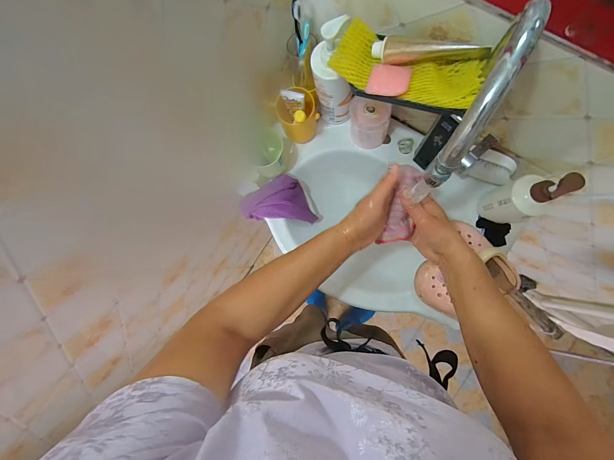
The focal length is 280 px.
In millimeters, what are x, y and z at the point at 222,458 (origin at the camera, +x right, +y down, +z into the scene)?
(-51, 139, 170)

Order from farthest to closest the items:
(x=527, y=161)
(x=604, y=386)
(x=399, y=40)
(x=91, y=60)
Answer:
(x=604, y=386) > (x=527, y=161) > (x=399, y=40) > (x=91, y=60)

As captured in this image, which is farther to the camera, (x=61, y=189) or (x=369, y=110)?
(x=369, y=110)

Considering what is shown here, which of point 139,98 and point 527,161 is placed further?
point 527,161

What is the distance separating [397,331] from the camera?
1311mm

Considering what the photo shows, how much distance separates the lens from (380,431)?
0.702 feet

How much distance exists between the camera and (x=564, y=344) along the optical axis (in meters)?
1.221

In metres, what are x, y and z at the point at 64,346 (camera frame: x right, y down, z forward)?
(-0.421, 0.203, 0.486)

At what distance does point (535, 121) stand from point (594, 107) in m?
0.080

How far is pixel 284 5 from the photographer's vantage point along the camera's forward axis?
0.490 metres

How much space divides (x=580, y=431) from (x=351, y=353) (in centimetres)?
22.8

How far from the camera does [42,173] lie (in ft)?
1.075

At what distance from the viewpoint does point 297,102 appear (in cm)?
56.2

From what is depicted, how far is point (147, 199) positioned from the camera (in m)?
0.514

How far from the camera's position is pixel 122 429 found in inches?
6.93

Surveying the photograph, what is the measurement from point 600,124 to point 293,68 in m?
0.515

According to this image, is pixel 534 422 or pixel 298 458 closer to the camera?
pixel 298 458

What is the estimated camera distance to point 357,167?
28.25 inches

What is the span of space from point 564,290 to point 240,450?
3.888ft

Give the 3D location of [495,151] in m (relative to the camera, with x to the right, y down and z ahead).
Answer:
(0.370, -0.155, 0.549)

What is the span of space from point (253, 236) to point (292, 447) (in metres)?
0.947

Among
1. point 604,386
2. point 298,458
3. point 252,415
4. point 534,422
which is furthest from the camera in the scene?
point 604,386

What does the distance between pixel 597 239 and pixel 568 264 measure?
21.0 cm
